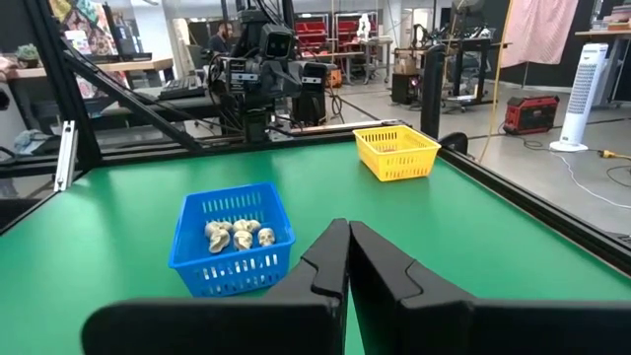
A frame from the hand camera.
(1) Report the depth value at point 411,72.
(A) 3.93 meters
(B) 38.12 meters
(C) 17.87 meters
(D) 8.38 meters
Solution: (A) 3.93 meters
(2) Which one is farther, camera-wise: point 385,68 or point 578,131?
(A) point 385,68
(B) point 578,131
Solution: (A) point 385,68
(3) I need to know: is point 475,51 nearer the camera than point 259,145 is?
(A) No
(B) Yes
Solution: (A) No
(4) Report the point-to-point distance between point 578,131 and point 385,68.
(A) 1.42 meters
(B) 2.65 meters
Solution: (B) 2.65 meters
